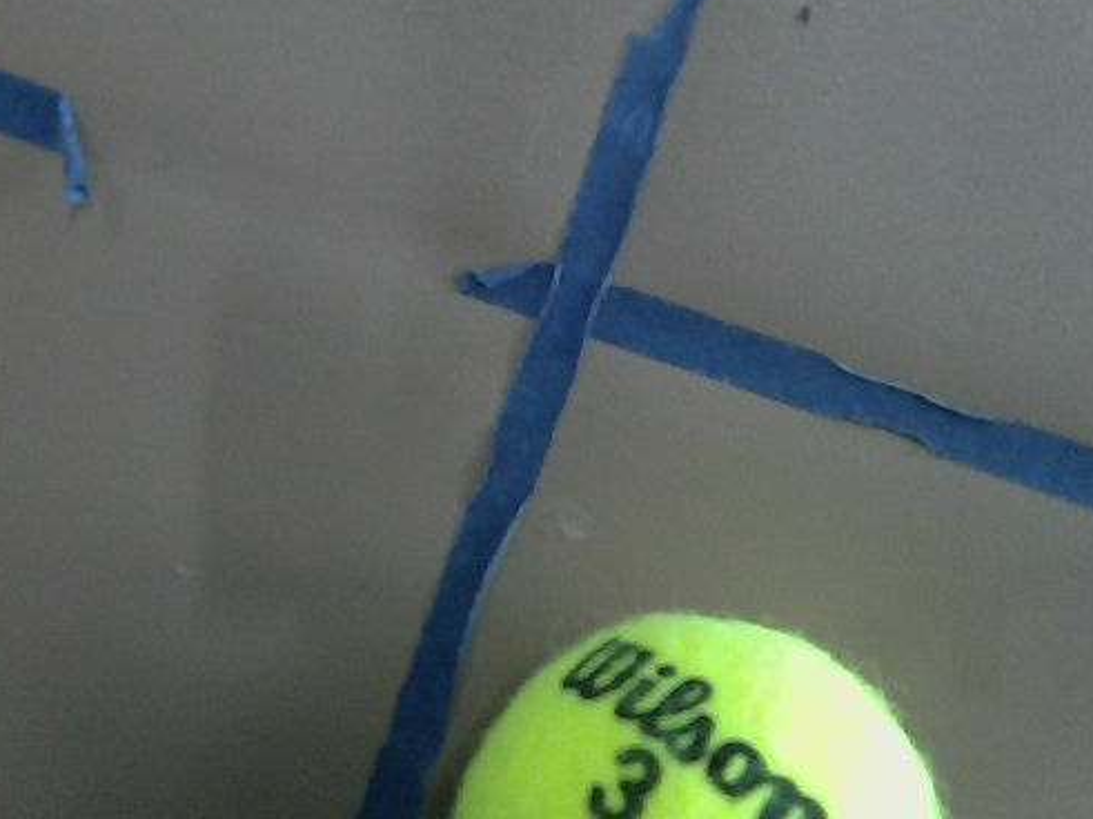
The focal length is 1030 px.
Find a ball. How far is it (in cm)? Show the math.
Pixel: (671, 717)
Edge pixels: (501, 715), (893, 715)
Apparent size = 893 - 501 = 392 px
Real size ≈ 5.2 cm
Depth = focal length * real size / apparent size = 1030 * 5.2 / 392 = 13.7 cm
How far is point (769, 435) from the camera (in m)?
0.174
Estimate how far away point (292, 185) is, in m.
0.173
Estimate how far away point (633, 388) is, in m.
0.174
